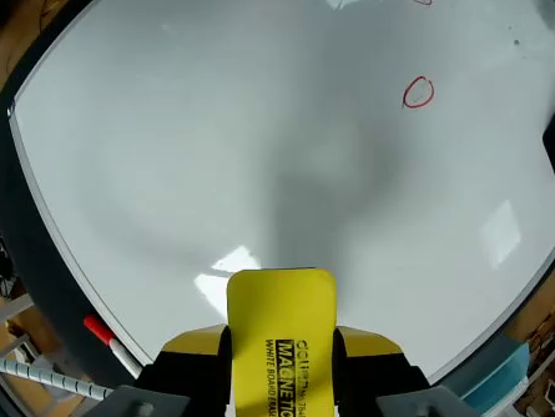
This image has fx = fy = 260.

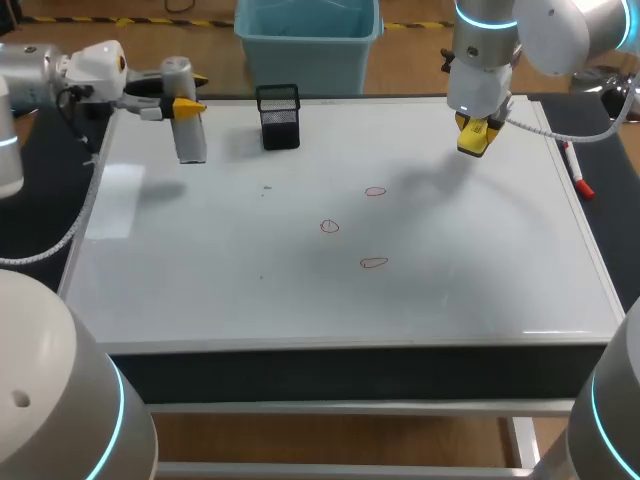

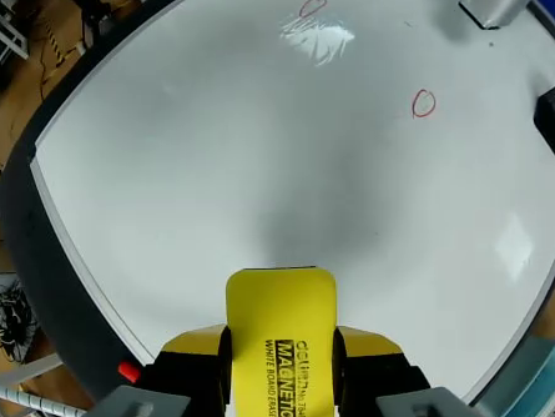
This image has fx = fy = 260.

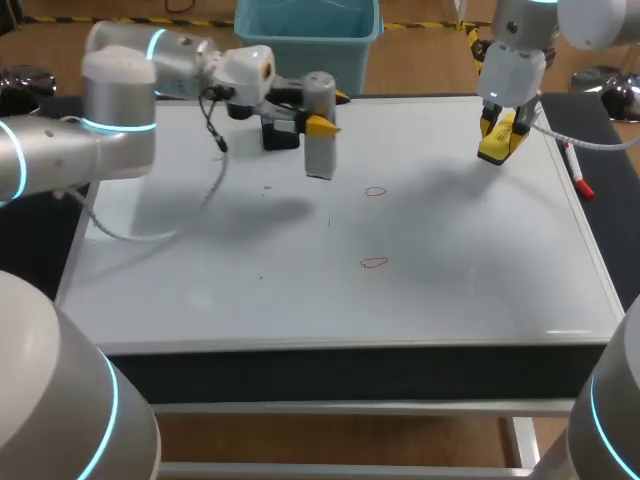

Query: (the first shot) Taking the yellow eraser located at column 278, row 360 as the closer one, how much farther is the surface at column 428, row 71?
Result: about 85 mm
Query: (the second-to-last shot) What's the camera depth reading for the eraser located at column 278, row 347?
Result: about 95 mm
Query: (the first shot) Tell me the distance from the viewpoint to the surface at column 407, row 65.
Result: about 178 mm
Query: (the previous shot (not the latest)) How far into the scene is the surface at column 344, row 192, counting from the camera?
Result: about 202 mm
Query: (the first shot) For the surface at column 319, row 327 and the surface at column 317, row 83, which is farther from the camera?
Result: the surface at column 317, row 83
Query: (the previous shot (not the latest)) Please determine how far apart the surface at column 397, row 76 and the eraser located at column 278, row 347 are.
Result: about 248 mm
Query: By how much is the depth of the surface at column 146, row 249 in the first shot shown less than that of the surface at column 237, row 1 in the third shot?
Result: 38 mm
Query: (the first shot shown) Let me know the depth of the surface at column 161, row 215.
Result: about 197 mm
